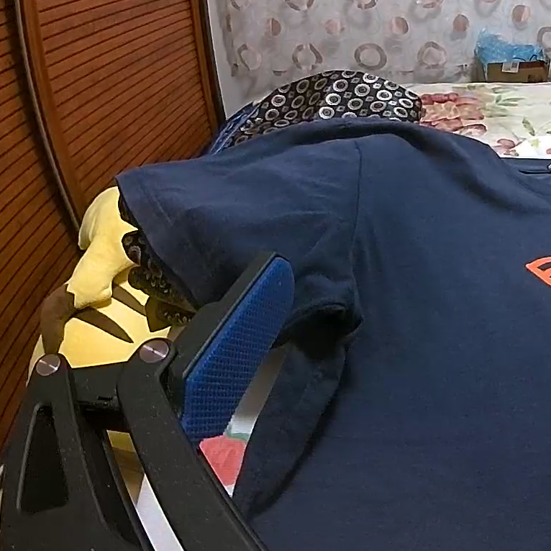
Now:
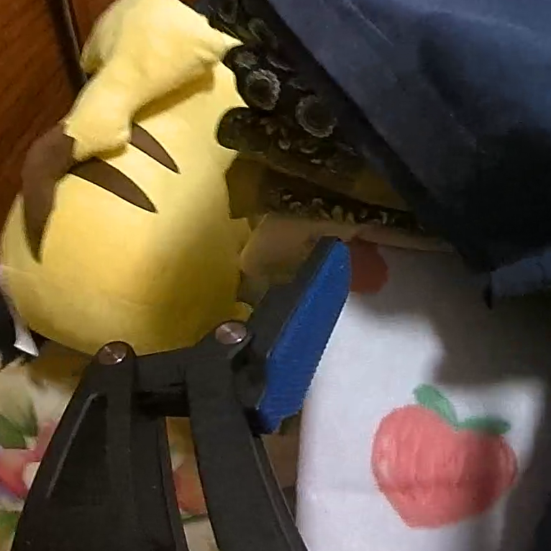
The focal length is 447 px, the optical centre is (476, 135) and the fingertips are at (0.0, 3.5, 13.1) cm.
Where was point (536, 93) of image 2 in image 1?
[238, 243]
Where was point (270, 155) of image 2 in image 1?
[152, 291]
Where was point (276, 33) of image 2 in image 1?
[137, 225]
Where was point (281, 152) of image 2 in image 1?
[153, 288]
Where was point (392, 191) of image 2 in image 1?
[189, 304]
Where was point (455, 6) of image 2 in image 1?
[218, 197]
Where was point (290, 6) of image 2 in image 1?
[138, 211]
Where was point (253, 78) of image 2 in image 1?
[131, 249]
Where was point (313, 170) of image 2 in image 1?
[167, 296]
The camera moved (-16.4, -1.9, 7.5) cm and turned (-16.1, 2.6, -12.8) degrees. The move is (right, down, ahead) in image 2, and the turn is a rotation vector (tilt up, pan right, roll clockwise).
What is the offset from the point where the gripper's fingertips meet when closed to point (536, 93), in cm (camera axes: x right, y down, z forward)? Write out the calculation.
In image 1: (238, 243)
Lens distortion: too large to triangulate
Depth: about 13.7 cm
Right of the camera = (x - centre x) * depth / focal length = (536 - 476) * 13.7 / 447 = 1.8 cm
Down from the camera = (y - centre y) * depth / focal length = (93 - 135) * 13.7 / 447 = -1.3 cm
Offset = (right, down, depth) - fingertips = (1.8, -1.3, 13.7) - (0.0, 3.5, 13.1) = (1.8, -4.8, 0.6) cm
Between the fingers? no
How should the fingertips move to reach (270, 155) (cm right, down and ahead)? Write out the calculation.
In image 1: (152, 291)
Lens distortion: too large to triangulate
Depth: about 15.4 cm
Right of the camera: about -7.7 cm
Down from the camera: about 0.8 cm
Offset = (right, down, depth) - fingertips = (-7.7, 0.8, 15.4) - (0.0, 3.5, 13.1) = (-7.7, -2.7, 2.3) cm
Between the fingers? no
